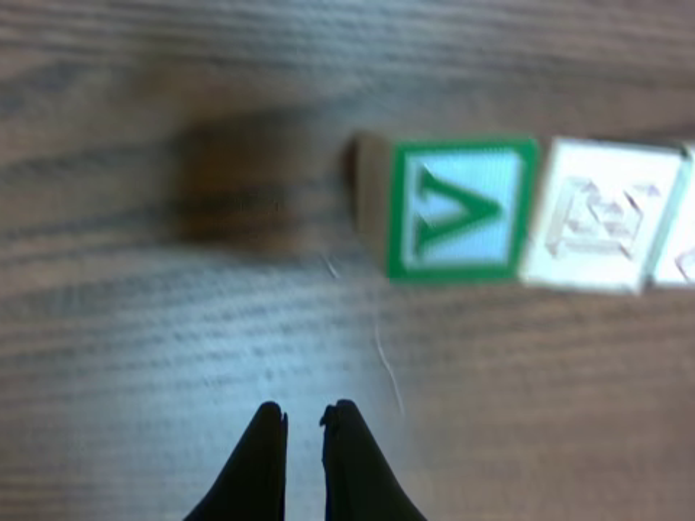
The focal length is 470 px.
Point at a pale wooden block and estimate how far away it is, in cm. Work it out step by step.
Pixel: (607, 180)
Opposite edges: (585, 290), (619, 143)
Apparent span = √((619 - 585)² + (290 - 143)²) = 151 px
Real span ≈ 3.0 cm
Distance = focal length × real span / apparent span = 470 × 3.0 / 151 = 9.3 cm
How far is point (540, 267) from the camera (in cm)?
9.7
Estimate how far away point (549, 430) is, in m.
0.150
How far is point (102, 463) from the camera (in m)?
0.140
